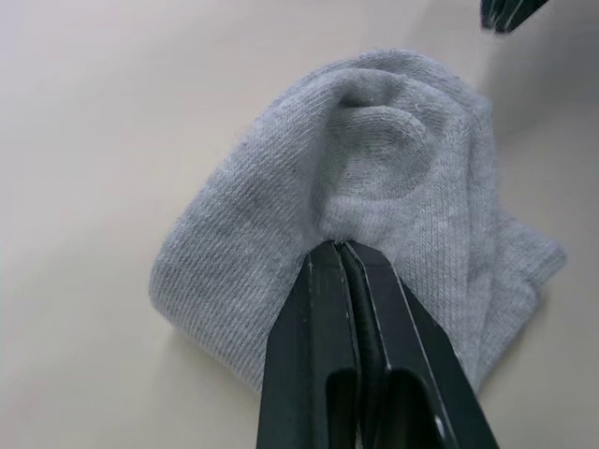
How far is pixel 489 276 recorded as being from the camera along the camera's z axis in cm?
9.2

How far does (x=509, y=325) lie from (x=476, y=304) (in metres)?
0.011

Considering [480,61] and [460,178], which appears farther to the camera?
[480,61]

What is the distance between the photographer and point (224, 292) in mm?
85

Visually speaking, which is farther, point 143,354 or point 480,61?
point 480,61

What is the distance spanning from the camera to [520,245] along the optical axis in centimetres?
9.7

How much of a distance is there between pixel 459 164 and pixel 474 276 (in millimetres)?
30

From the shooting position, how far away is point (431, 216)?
9.5cm

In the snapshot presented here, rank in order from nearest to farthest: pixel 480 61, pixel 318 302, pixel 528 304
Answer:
pixel 318 302, pixel 528 304, pixel 480 61

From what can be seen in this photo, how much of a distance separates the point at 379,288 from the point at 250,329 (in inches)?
1.20

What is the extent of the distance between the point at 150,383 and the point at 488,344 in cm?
8.3

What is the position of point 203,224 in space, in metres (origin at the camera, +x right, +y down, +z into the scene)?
(-0.021, 0.000, 0.083)

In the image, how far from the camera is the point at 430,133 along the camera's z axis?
10.4 centimetres

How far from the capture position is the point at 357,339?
6.3cm

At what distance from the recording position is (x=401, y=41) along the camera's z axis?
155 mm

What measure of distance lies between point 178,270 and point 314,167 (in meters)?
0.043

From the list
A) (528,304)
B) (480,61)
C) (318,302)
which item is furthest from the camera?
(480,61)

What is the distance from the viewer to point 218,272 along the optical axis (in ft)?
0.279

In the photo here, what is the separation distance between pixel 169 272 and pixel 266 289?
22 mm

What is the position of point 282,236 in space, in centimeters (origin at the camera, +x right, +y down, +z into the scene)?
(-0.4, 0.3, 9.0)

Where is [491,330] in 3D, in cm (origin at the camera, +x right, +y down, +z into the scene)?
(4.8, 2.7, 9.1)

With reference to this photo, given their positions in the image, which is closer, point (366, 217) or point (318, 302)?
point (318, 302)

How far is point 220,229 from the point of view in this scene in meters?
0.085
